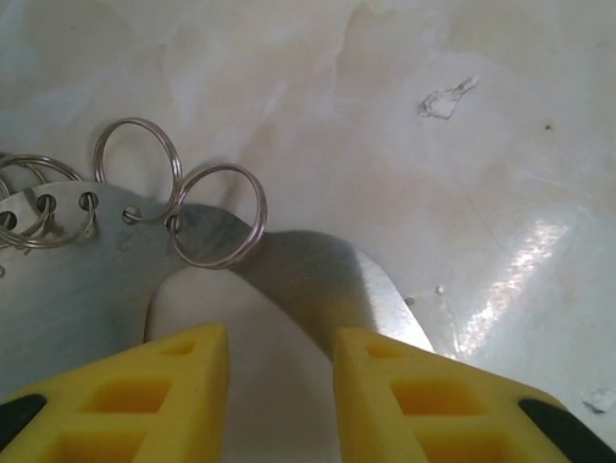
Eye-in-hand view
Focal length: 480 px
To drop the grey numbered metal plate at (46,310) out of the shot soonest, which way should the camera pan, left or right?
Right.
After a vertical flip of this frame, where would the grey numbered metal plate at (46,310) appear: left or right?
Left.
